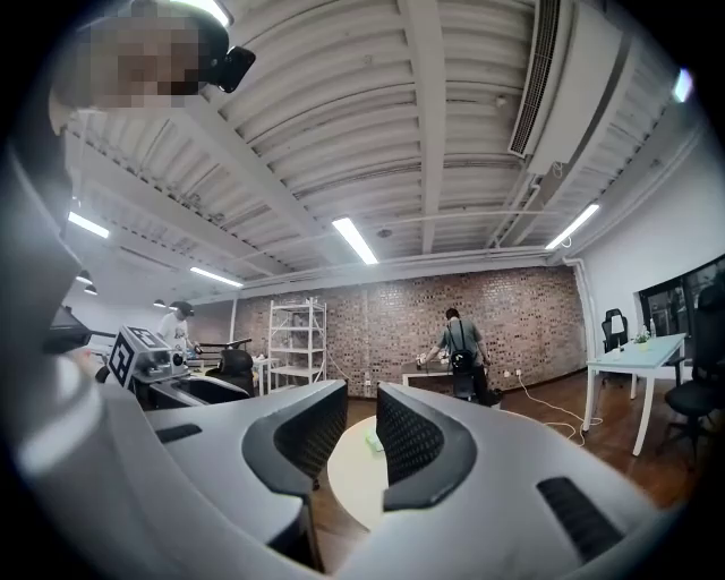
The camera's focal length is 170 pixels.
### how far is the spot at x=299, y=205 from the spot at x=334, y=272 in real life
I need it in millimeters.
1543 millimeters

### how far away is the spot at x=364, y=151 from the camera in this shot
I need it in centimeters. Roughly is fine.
137 centimeters

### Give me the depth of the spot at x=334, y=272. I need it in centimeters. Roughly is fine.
329 centimeters

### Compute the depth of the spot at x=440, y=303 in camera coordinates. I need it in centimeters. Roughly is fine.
293 centimeters

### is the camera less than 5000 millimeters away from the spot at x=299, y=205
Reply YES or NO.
YES

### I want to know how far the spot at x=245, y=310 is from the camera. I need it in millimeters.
3948 millimeters

